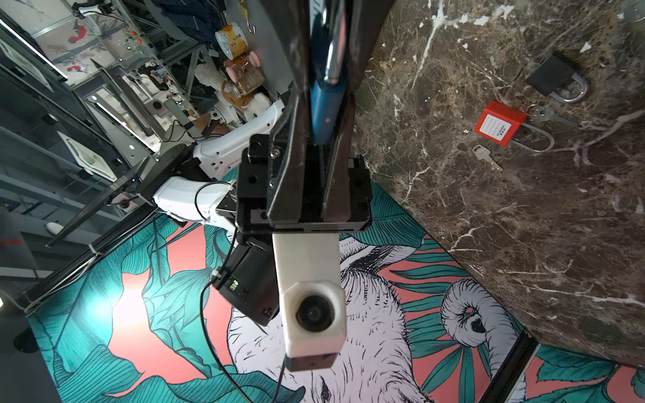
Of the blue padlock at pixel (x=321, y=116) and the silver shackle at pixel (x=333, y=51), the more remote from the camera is the blue padlock.
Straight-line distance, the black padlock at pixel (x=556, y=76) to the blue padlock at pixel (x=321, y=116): 29.0 cm.
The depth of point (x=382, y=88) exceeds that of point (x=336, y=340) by 31.3 cm.
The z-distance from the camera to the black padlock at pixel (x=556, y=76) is 23.3 cm.
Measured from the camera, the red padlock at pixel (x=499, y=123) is 29.3 cm away.
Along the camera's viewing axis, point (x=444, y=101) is 35.2 cm out.
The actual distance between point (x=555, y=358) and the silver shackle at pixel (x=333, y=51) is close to 83.0 cm.
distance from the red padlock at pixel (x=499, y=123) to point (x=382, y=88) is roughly 21.2 cm
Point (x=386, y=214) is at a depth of 73.6 cm.
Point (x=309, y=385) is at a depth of 58.6 cm.
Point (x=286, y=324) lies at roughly 11.8 cm from the camera.
